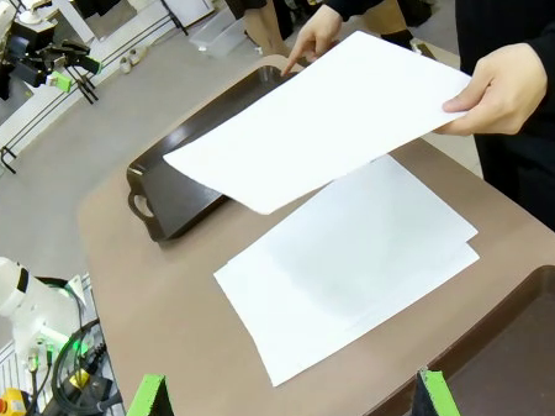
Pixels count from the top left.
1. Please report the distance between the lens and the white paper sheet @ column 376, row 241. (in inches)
About 23.1 in.
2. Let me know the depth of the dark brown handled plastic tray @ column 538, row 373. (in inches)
About 15.9 in.
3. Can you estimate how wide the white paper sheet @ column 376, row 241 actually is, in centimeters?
About 31.5 cm.
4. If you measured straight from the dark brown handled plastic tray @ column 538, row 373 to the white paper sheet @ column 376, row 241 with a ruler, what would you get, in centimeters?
About 27.1 cm.
